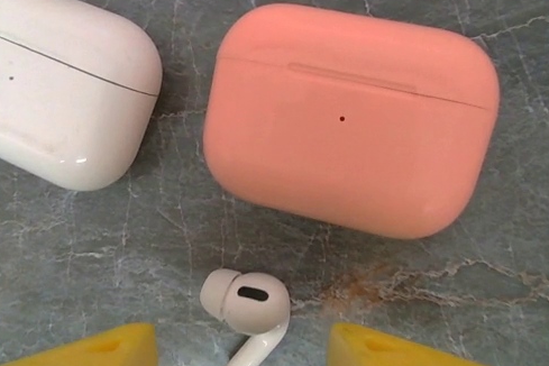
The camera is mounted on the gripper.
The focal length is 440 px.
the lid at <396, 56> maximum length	54mm
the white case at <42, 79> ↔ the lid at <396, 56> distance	78mm
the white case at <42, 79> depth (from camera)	100mm
